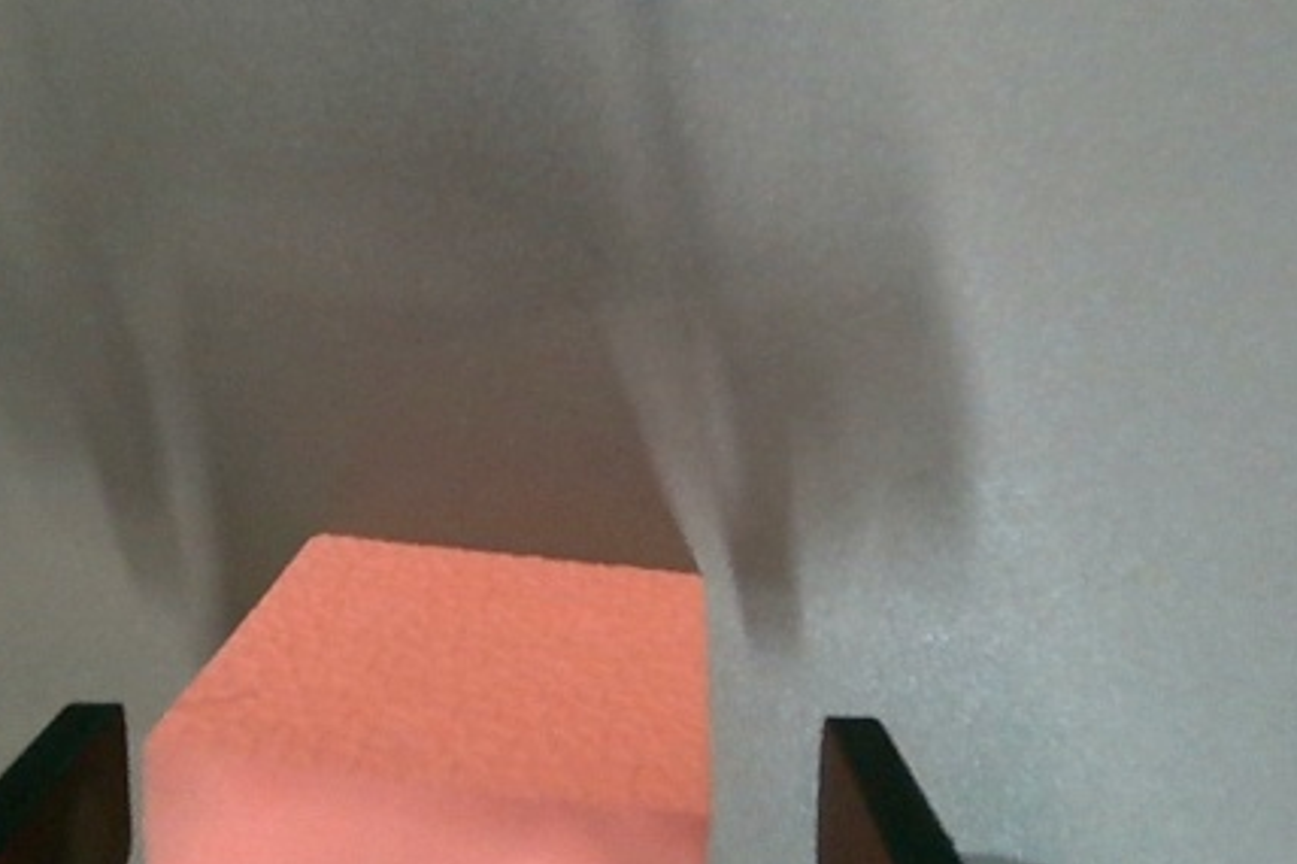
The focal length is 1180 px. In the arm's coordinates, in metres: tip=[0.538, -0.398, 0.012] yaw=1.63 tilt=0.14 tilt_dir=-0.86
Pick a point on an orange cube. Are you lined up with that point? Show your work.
Orange cube: at (434, 807)
Where the gripper would land: (475, 775)
Offset right in the picture ~ 0.003 m
Offset up in the picture ~ 0.021 m (measured in the arm's xy plane; from this camera angle, the point appears below the landing spot)
Picture right, in the arm's axes = (cos(yaw), sin(yaw)) = (cos(1.63), sin(1.63)) = (-0.059, 0.998)
Picture up, in the arm's axes = (-sin(yaw), cos(yaw)) = (-0.998, -0.059)
Move = offset right * picture right + offset up * picture up = 0.003 * (-0.059, 0.998) + 0.021 * (-0.998, -0.059) = (-0.021, 0.002) m
Goal = tip + move = (0.538, -0.398) + (-0.021, 0.002) = (0.517, -0.396) m
Length of the move = sqrt((-0.021)**2 + 0.002**2) = 0.021 m
Lined up (within 0.02 m)? 0.021 >= 0.02, so no
